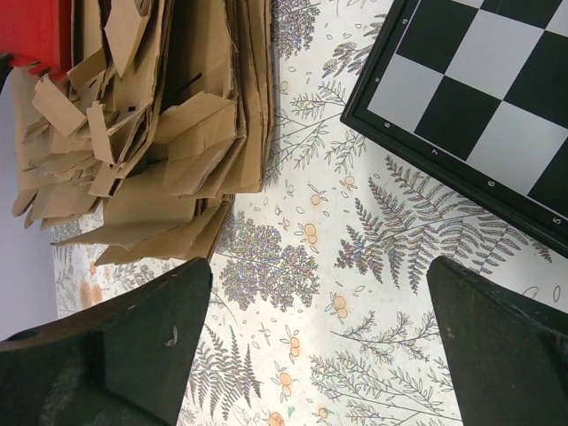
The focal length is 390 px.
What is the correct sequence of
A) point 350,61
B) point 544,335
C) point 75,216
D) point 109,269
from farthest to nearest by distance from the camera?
point 109,269 > point 75,216 > point 350,61 > point 544,335

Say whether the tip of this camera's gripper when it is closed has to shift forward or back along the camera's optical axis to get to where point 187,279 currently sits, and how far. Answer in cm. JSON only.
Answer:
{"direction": "back", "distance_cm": 2.1}

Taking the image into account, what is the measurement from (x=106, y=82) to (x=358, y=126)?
0.28m

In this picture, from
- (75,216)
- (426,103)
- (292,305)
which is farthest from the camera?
(75,216)

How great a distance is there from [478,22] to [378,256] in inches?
5.95

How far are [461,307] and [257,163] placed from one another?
216 mm

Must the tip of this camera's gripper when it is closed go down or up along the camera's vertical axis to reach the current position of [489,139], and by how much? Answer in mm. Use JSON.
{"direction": "up", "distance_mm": 58}

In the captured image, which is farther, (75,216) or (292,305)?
(75,216)

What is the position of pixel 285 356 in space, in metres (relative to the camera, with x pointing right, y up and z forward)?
(0.002, -0.121, 0.324)

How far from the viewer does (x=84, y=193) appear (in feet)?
1.60

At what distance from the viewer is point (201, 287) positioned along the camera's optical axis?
0.14 m

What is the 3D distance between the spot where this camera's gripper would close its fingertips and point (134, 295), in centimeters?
6.8

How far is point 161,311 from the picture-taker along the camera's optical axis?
4.24 inches

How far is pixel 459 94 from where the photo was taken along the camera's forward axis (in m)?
0.20

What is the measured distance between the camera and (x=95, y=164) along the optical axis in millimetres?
457

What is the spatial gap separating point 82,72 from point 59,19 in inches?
5.34

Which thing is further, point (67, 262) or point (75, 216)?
point (67, 262)

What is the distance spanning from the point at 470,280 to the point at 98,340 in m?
0.10

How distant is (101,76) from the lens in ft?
1.28

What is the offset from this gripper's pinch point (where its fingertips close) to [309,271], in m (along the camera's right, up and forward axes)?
(0.006, -0.026, 0.153)

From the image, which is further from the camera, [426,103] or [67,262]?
[67,262]

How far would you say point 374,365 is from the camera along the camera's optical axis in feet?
0.87

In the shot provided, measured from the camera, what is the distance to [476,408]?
99mm

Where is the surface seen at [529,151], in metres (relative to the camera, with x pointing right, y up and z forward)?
(0.120, 0.030, 0.177)

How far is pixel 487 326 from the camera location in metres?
0.09

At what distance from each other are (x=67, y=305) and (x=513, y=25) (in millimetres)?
703

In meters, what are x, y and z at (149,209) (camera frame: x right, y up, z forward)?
(-0.132, 0.003, 0.394)
